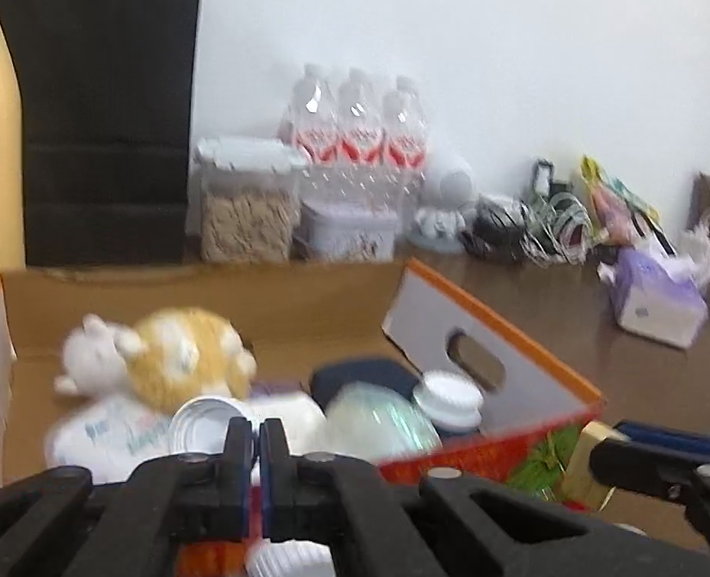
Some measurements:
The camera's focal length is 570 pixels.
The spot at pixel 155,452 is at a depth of 24.0 cm.
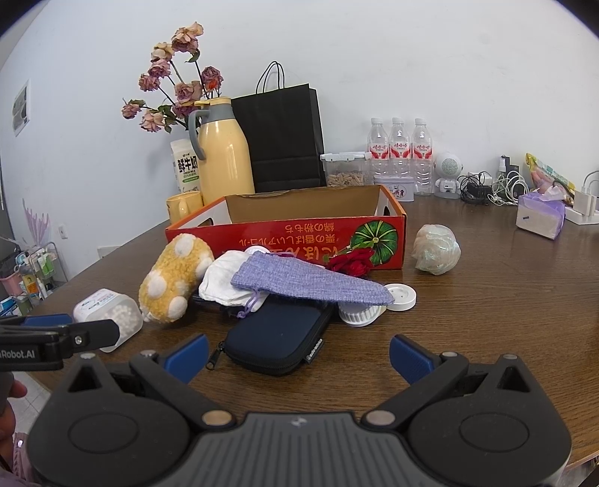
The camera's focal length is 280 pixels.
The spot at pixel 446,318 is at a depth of 24.2 cm.
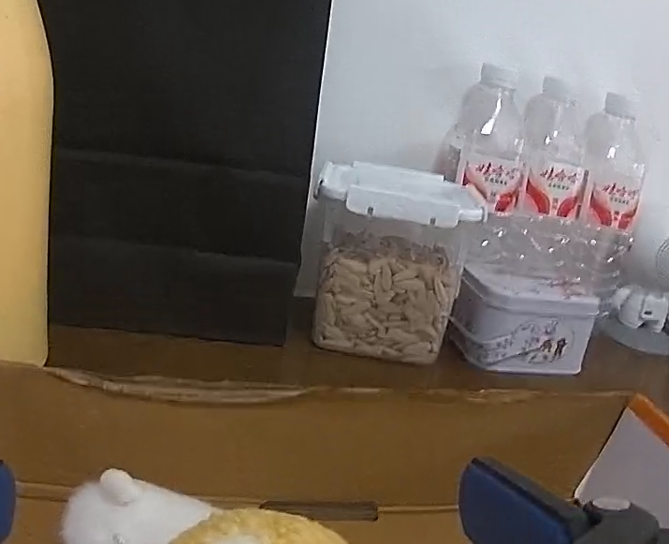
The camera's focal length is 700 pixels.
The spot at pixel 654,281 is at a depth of 63.3 cm.
